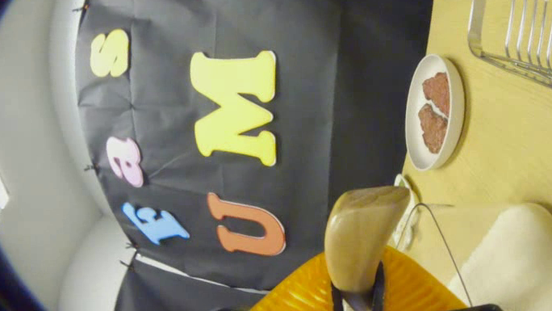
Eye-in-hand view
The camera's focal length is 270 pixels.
Compute the depth of point column 350, row 42 in camera coordinates. Answer in a sentence.
In camera coordinates, point column 350, row 42 has a depth of 564 mm.
Camera-to-point column 427, row 306 range? Answer in a sentence.
Seen from the camera, point column 427, row 306 lies at a depth of 68 mm.
How much more remote from the camera is point column 292, row 110 than point column 498, row 2? Answer in a sentence.
Relative to point column 498, row 2, point column 292, row 110 is further back by 534 mm.
